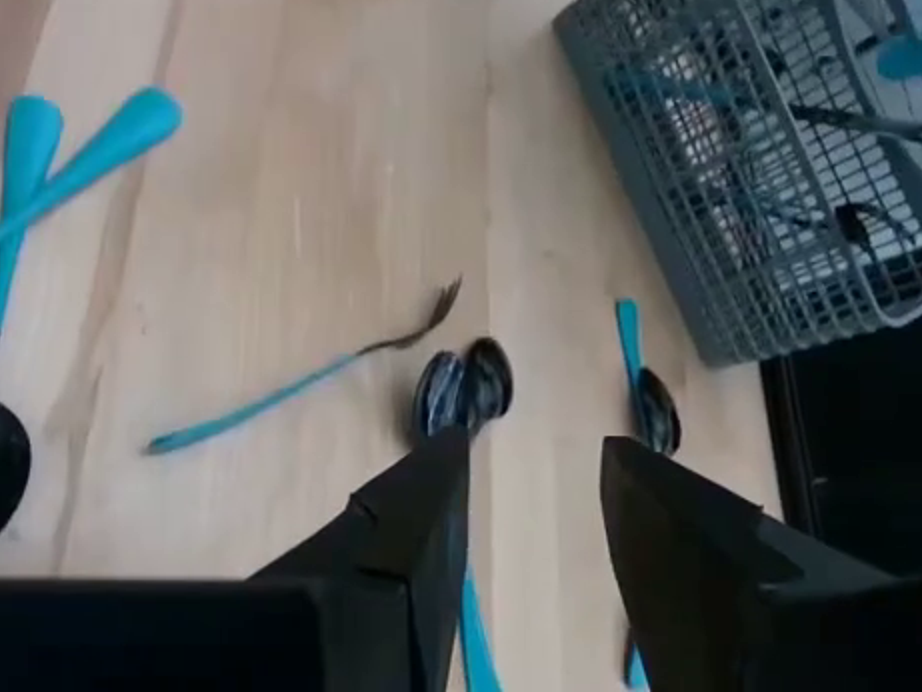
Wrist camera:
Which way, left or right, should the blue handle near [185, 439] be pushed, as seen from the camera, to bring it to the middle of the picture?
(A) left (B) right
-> B
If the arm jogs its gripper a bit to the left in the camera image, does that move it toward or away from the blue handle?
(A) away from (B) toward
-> B
